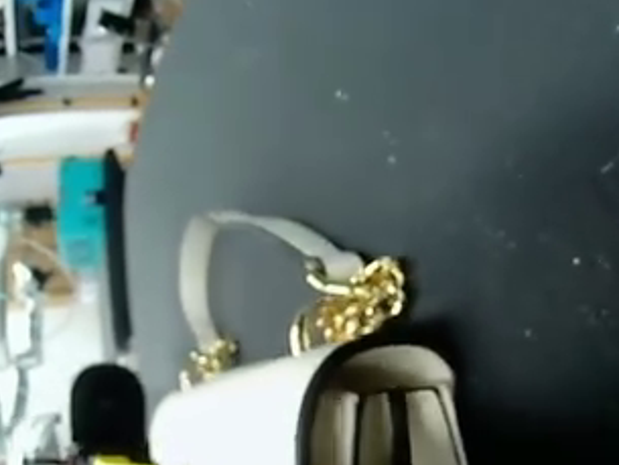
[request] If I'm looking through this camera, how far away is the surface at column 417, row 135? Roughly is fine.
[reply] 119 mm.
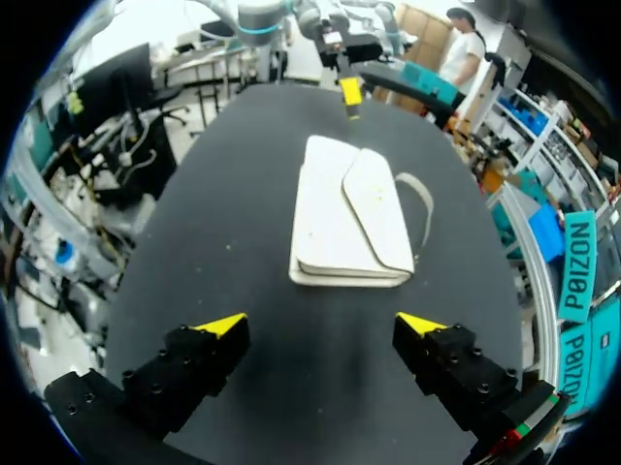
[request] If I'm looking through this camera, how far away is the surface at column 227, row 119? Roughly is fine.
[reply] 383 mm.
